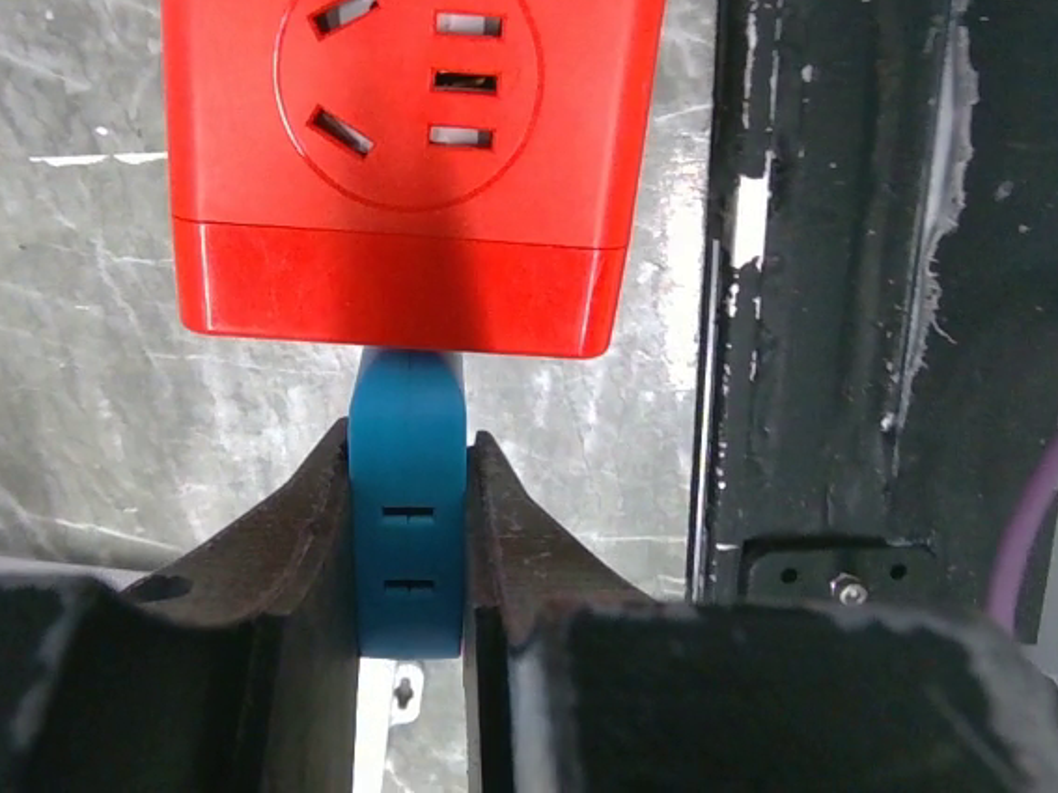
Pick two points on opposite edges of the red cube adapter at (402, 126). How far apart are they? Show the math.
Real size ~ 5.8 cm
Opposite edges: (168, 126), (644, 126)
Size in pixels = 644 - 168 = 476 px
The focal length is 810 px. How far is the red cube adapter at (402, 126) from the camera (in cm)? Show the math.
Depth = focal length * real size / size in pixels = 810 * 5.8 / 476 = 9.9 cm
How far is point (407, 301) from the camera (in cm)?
10.5
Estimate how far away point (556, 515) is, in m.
0.295
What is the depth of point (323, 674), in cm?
8.6
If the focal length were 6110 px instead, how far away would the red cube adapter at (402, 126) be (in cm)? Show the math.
Depth = focal length * real size / size in pixels = 6110 * 5.8 / 476 = 74.4 cm
